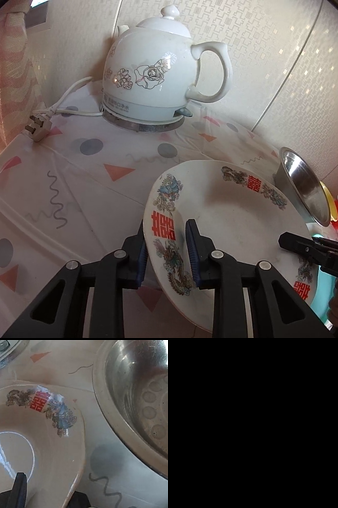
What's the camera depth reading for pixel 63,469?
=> I'd say 0.109 m.
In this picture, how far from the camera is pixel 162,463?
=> It's 0.088 m away.
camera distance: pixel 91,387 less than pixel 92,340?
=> yes
